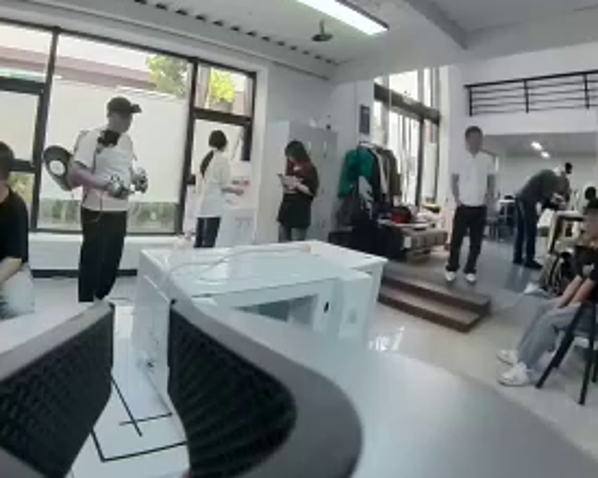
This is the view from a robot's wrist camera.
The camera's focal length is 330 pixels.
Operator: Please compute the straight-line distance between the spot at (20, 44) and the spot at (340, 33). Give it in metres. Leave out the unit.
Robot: 3.61
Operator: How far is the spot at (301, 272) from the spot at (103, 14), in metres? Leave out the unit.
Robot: 3.15
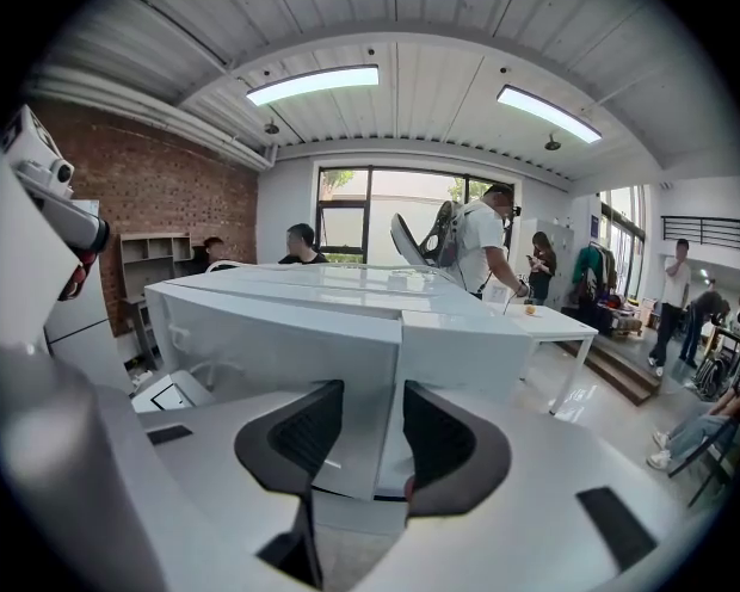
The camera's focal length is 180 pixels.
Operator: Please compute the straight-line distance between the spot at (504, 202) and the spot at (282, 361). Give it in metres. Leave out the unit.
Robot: 1.42
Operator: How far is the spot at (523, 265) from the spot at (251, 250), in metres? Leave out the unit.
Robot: 4.77
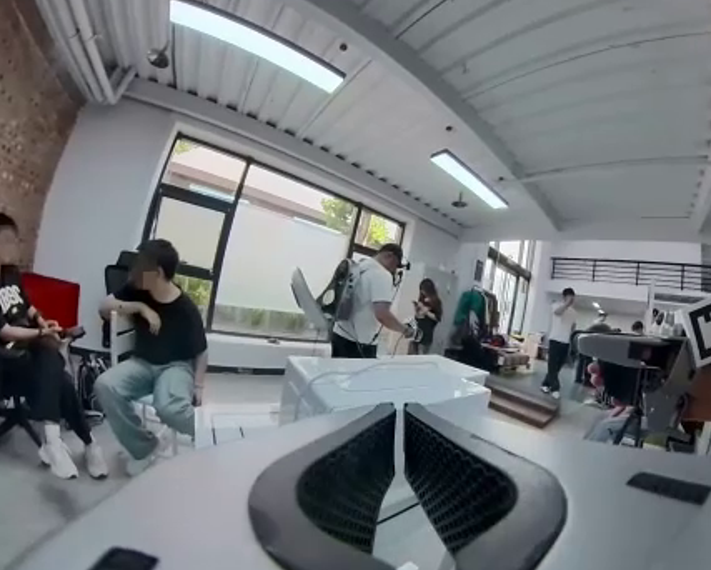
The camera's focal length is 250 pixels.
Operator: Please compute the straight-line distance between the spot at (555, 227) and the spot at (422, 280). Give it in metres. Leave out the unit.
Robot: 2.13
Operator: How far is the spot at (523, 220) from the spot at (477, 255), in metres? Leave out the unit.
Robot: 1.45
